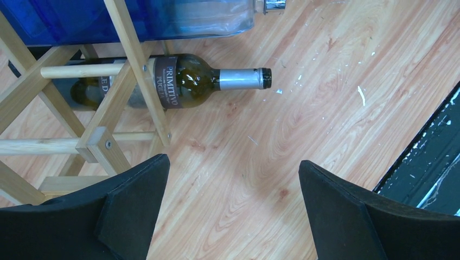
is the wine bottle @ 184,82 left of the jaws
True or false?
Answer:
True.
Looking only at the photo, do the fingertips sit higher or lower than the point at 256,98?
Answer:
Lower.
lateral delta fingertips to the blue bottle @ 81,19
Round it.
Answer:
Left: 17 centimetres.
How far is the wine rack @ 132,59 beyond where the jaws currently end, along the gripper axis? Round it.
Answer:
~12 centimetres.
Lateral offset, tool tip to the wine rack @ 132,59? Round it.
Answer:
Left: 10 centimetres.
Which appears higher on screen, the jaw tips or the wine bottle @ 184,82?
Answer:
The wine bottle @ 184,82.
